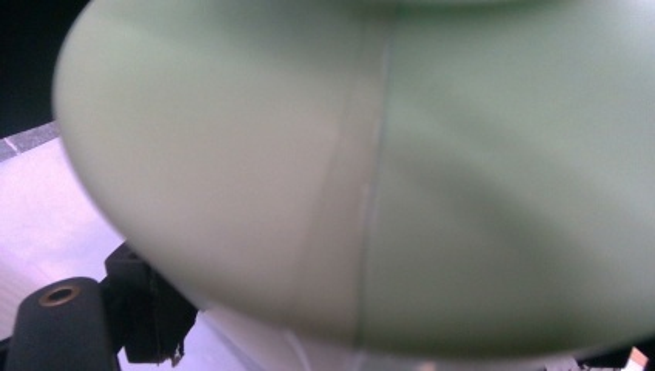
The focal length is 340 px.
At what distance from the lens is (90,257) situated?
0.297 meters

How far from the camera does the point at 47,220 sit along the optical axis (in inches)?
12.42

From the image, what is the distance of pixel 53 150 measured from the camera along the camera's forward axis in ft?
1.211

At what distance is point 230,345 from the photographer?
0.263m

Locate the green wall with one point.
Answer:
(371, 169)
